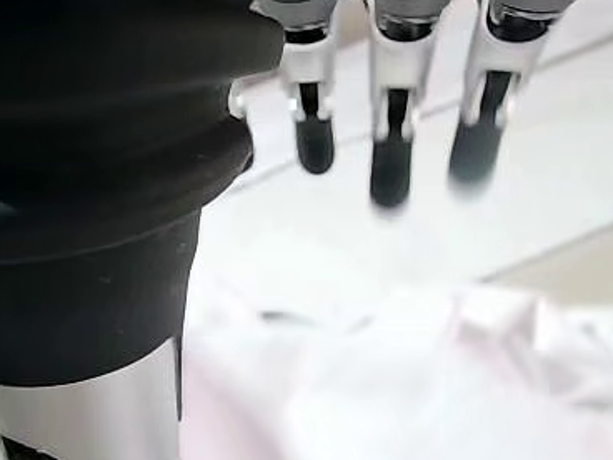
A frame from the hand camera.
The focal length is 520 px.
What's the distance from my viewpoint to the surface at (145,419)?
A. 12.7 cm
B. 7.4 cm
B

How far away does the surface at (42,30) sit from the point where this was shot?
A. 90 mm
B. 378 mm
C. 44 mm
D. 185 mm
C

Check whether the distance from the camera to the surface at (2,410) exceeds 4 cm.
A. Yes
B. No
A

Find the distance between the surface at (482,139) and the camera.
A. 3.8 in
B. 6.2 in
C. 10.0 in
B

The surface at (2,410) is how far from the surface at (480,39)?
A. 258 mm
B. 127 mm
B

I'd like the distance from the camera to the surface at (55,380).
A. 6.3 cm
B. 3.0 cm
A

